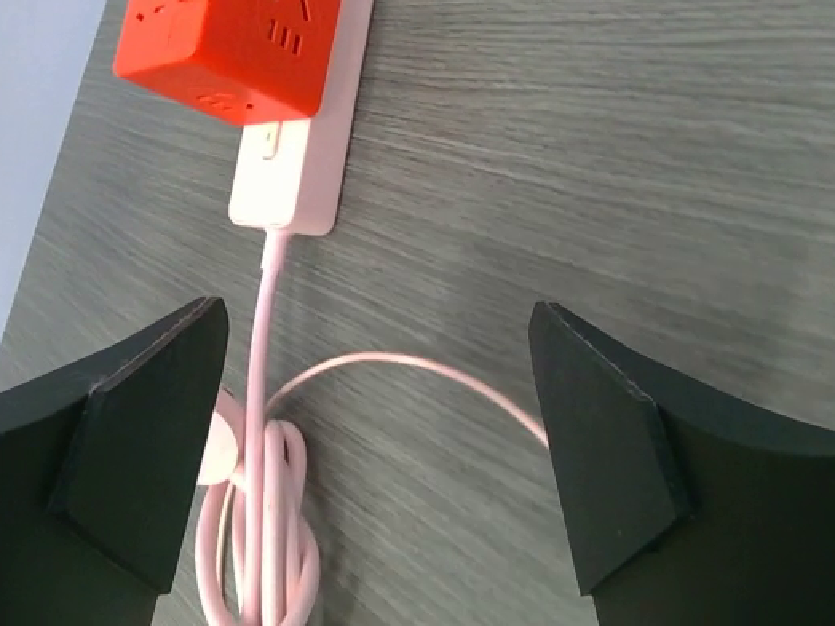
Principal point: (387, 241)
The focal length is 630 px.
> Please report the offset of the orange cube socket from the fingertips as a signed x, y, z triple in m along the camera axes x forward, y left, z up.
(0.066, 0.051, 0.098)
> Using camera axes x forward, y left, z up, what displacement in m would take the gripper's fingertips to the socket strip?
(0.106, 0.036, 0.049)
